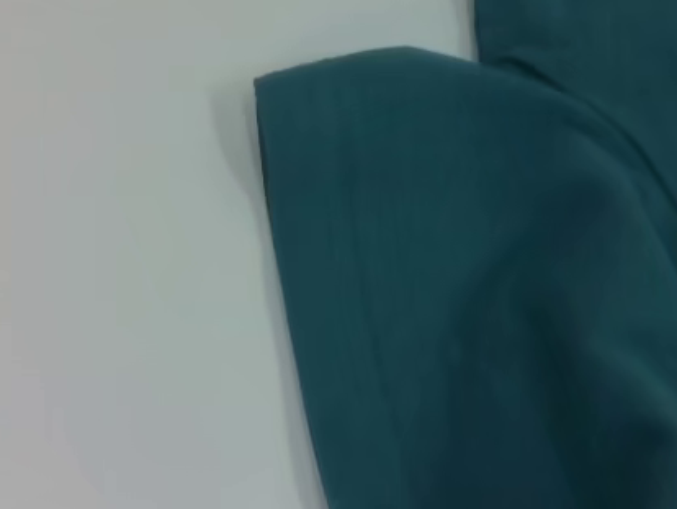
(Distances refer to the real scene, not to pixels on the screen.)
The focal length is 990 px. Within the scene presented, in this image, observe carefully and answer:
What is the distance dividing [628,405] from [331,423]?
67 mm

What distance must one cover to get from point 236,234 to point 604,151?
103 millimetres

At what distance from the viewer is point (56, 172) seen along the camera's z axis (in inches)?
10.07

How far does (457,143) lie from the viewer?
0.274m

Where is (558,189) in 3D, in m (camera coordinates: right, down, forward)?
(0.058, -0.017, 0.266)

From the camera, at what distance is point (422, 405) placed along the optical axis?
0.232m

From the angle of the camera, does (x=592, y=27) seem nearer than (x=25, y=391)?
No

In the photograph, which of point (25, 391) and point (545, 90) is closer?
point (25, 391)

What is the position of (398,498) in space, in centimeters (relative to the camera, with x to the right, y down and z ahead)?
(1.3, 5.4, 22.1)

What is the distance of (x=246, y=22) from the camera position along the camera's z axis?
292 mm

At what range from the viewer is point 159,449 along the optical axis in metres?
0.221

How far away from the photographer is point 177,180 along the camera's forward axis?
0.259 metres

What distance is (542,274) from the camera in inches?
9.87

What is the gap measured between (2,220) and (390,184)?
0.325 ft

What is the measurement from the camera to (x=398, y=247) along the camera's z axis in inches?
10.01

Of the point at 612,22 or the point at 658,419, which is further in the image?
the point at 612,22

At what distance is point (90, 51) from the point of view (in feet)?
0.914

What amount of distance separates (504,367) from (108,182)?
110mm

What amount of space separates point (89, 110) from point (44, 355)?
73 millimetres

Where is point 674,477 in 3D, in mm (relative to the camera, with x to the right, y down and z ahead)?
(72, 48, 215)

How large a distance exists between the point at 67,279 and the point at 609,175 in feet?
0.467
